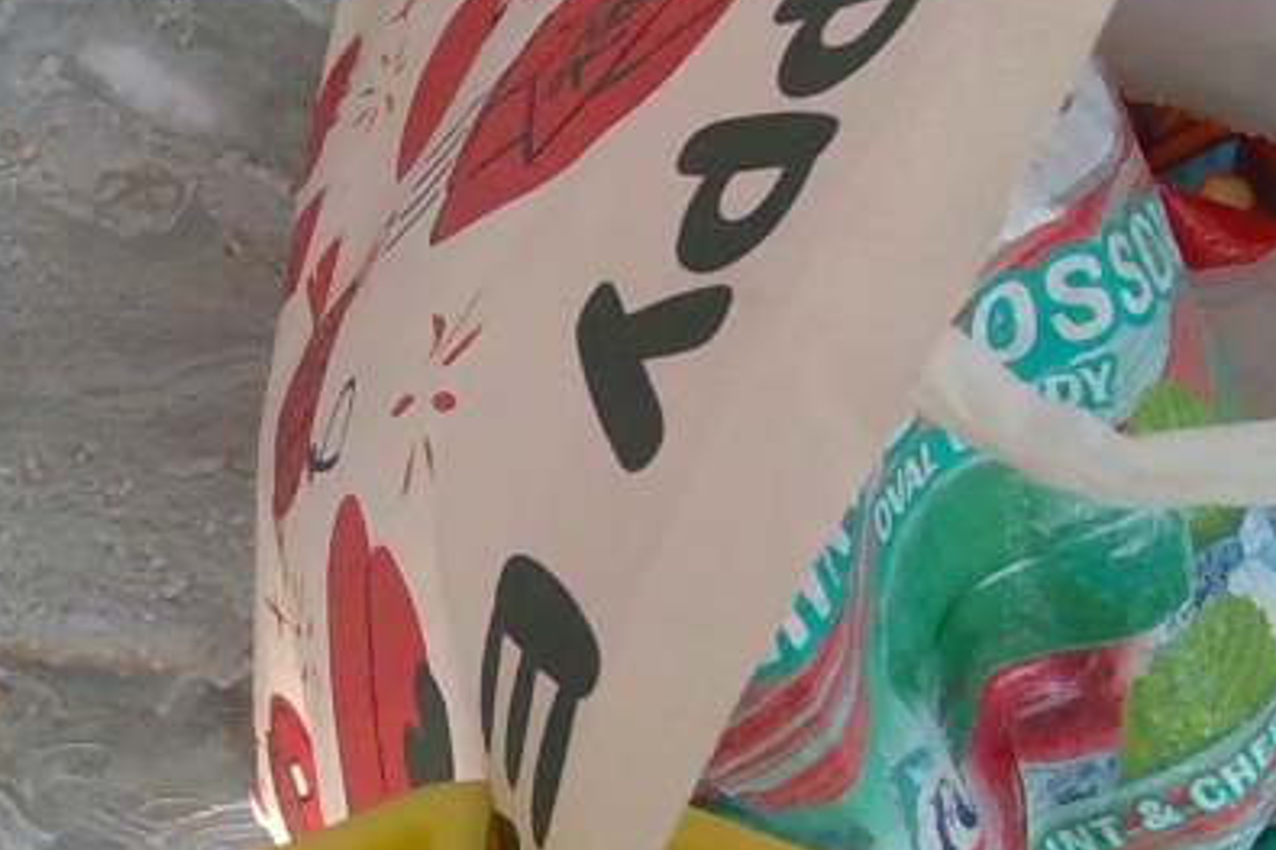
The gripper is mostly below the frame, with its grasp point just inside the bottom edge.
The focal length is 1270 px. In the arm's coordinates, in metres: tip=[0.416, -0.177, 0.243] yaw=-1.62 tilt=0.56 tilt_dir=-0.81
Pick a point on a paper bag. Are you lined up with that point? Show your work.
Paper bag: at (741, 334)
Spot straight below the gripper: (132, 472)
Offset right in the picture ~ 0.005 m
Offset up in the picture ~ 0.037 m
Picture right, in the arm's axes = (cos(yaw), sin(yaw)) = (cos(-1.62), sin(-1.62)) = (-0.049, -0.999)
Picture up, in the arm's axes = (-sin(yaw), cos(yaw)) = (0.999, -0.049)
Move = offset right * picture right + offset up * picture up = 0.005 * (-0.049, -0.999) + 0.037 * (0.999, -0.049) = (0.037, -0.007) m
Target = tip + move = (0.416, -0.177) + (0.037, -0.007) = (0.453, -0.184) m
Length of the move = sqrt(0.037**2 + (-0.007)**2) = 0.038 m
Lined up (within 0.02 m)? 0.038 >= 0.02, so no
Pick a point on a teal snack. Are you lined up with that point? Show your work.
Teal snack: at (1032, 654)
Spot straight below the gripper: (132, 472)
Offset right in the picture ~ 0.077 m
Offset up in the picture ~ -0.001 m
Picture right, in the arm's axes = (cos(yaw), sin(yaw)) = (cos(-1.62), sin(-1.62)) = (-0.049, -0.999)
Picture up, in the arm's axes = (-sin(yaw), cos(yaw)) = (0.999, -0.049)
Move = offset right * picture right + offset up * picture up = 0.077 * (-0.049, -0.999) + (-0.001) * (0.999, -0.049) = (-0.005, -0.077) m
Target = tip + move = (0.416, -0.177) + (-0.005, -0.077) = (0.411, -0.254) m
Length of the move = sqrt((-0.005)**2 + (-0.077)**2) = 0.077 m
Lined up (within 0.02 m)? 0.077 >= 0.02, so no
